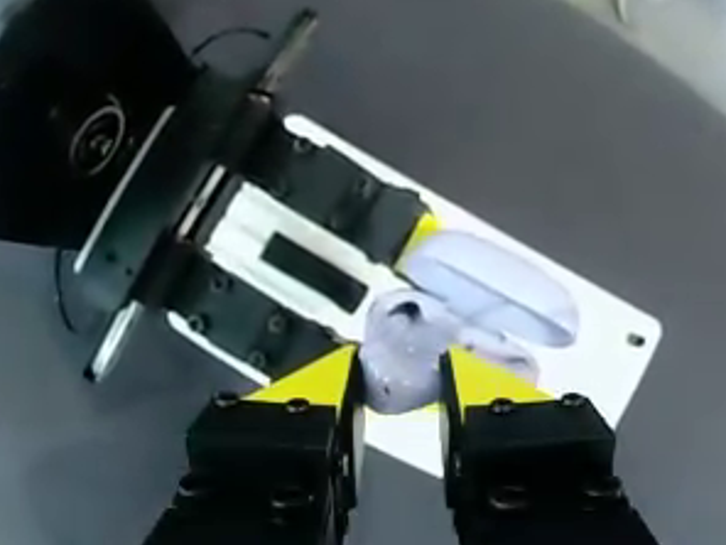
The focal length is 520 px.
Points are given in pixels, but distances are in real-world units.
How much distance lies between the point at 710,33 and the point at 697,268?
3.663ft

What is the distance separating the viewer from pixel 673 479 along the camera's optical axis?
32.2 cm

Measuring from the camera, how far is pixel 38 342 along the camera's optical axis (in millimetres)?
319

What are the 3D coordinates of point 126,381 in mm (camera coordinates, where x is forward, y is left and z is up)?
(320, 159, -79)

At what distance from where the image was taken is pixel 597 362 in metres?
0.317

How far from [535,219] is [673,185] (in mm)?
113

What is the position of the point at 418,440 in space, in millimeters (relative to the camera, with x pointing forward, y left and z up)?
(320, -32, -108)

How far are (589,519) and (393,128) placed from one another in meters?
0.285

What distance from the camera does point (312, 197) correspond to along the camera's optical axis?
0.481 feet

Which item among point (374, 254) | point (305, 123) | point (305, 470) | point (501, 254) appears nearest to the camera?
point (305, 470)

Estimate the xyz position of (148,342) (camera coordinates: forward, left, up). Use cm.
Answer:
(32.0, 14.0, -5.1)

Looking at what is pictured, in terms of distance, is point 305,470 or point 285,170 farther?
point 285,170

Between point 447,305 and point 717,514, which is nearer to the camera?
point 447,305

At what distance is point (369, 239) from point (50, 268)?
0.283 metres

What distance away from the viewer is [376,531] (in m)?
0.323

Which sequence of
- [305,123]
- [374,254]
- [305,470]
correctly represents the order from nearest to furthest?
[305,470], [374,254], [305,123]

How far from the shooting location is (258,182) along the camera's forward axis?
0.148 meters

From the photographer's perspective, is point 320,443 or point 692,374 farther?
point 692,374

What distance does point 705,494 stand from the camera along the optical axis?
1.057ft

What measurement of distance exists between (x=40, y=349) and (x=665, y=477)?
1.503 ft

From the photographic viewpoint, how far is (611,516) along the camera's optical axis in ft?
0.220

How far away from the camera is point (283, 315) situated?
144 mm

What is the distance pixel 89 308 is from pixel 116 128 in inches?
9.57
